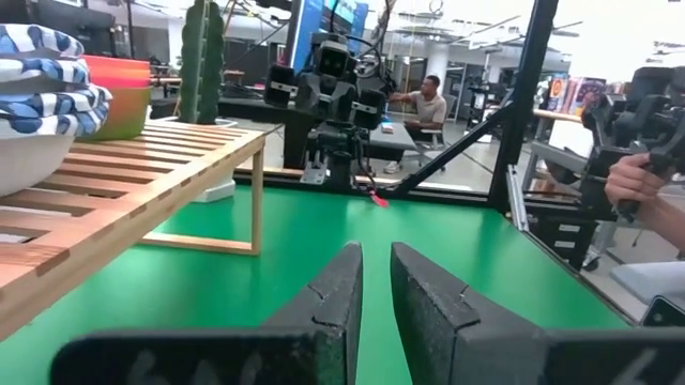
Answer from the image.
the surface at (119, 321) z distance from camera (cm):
33.1
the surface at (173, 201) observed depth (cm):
21.2
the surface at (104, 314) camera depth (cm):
33.7
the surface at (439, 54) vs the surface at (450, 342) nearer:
surface at (450, 342)
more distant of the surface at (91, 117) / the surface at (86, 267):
surface at (91, 117)
